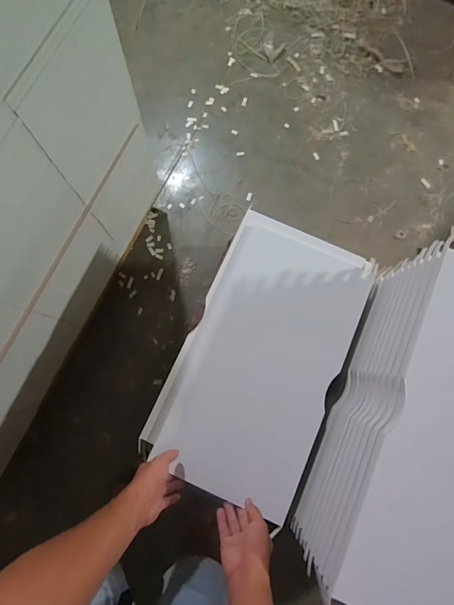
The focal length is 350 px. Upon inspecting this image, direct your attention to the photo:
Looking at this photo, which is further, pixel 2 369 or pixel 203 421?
pixel 2 369

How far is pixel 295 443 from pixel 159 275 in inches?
33.11

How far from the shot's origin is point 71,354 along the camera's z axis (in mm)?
1270

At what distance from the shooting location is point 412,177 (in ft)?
4.783

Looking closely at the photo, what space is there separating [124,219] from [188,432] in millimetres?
733

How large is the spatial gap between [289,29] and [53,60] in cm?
139.0

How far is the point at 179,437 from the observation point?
2.397ft

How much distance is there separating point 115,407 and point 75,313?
424mm

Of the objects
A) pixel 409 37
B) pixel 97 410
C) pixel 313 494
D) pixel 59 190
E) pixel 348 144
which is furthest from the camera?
pixel 409 37

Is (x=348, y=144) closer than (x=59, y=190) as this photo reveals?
No

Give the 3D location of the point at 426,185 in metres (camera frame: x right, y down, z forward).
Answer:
(0.824, -0.486, 1.451)

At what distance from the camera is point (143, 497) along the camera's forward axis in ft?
1.791

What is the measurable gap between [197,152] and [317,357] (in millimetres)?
1060

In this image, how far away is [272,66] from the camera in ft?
5.050

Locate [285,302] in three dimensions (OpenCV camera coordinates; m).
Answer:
(0.131, -0.001, 0.782)

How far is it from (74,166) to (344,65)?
4.477 ft

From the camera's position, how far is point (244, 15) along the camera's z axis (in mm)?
1599

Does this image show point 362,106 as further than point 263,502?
Yes

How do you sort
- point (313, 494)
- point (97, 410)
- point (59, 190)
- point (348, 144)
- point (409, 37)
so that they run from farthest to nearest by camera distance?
point (409, 37) > point (348, 144) > point (97, 410) > point (59, 190) > point (313, 494)

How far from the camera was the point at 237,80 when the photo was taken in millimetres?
1519

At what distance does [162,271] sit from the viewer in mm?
1353

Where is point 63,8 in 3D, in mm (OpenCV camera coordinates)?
(-273, -490, 585)

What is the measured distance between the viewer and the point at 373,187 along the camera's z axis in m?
1.437
